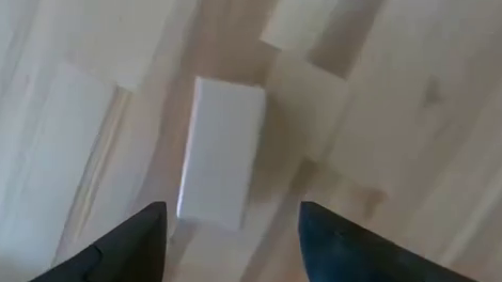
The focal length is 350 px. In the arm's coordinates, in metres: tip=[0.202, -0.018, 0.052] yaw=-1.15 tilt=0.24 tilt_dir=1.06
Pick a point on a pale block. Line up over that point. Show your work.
Pale block: at (222, 167)
Where the gripper would land: (243, 187)
Offset right in the picture: about -0.009 m
Offset up in the picture: about 0.009 m
Picture right, in the arm's axes = (cos(yaw), sin(yaw)) = (cos(-1.15), sin(-1.15)) = (0.408, -0.913)
Picture up, in the arm's axes = (-sin(yaw), cos(yaw)) = (0.913, 0.408)
Move = offset right * picture right + offset up * picture up = -0.009 * (0.408, -0.913) + 0.009 * (0.913, 0.408) = (0.005, 0.012) m
Target = tip + move = (0.202, -0.018) + (0.005, 0.012) = (0.207, -0.006) m
Distance to move = sqrt(0.005^2 + 0.012^2) = 0.013 m
Lined up before moving (within 0.02 m)? 0.013 < 0.02, so yes
